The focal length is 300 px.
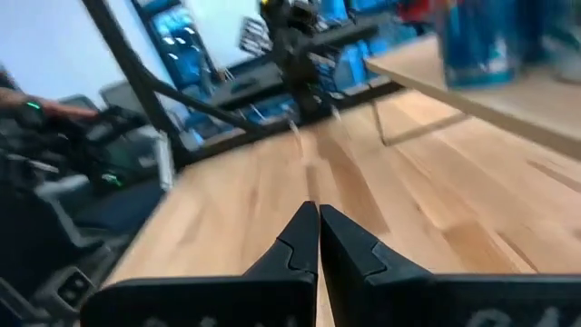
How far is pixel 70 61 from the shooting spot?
2756 mm

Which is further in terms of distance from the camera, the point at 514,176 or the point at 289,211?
the point at 289,211

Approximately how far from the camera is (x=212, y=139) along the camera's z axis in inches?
33.28

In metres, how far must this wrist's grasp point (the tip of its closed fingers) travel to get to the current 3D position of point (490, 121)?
0.144

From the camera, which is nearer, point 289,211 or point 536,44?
point 536,44

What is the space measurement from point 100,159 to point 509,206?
902 millimetres

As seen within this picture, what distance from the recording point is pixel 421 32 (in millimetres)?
2408

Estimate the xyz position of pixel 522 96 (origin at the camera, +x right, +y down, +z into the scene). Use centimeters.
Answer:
(14.0, -4.1, 18.1)

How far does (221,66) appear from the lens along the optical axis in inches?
128.14

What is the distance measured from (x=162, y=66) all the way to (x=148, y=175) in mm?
3138

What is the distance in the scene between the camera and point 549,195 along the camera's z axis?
0.966 ft

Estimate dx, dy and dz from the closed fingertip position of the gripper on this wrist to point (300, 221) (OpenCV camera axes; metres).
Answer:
(-0.009, -0.001, -0.022)

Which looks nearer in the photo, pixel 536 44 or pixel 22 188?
pixel 536 44

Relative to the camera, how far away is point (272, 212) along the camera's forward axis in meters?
0.445

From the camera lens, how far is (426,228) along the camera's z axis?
0.313m

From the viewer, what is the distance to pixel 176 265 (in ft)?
1.334

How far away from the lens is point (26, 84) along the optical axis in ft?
8.697

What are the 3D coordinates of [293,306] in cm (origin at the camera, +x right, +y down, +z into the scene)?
(0.0, 1.7, 3.5)

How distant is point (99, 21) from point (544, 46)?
2.505 feet

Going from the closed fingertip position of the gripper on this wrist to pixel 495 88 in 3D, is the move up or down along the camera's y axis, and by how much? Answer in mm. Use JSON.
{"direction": "up", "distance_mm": 71}

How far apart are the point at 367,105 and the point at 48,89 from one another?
325.8cm

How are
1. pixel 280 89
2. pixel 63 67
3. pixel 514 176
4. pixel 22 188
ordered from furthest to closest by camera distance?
pixel 63 67 → pixel 280 89 → pixel 22 188 → pixel 514 176

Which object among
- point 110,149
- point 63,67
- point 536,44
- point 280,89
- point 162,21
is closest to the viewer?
point 536,44

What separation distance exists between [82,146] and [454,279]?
923 mm

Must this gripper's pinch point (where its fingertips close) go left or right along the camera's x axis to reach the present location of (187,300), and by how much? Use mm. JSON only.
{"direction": "left", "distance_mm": 24}

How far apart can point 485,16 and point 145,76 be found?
693mm

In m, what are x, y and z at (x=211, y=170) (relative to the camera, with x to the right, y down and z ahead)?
(-0.202, 0.016, 0.697)
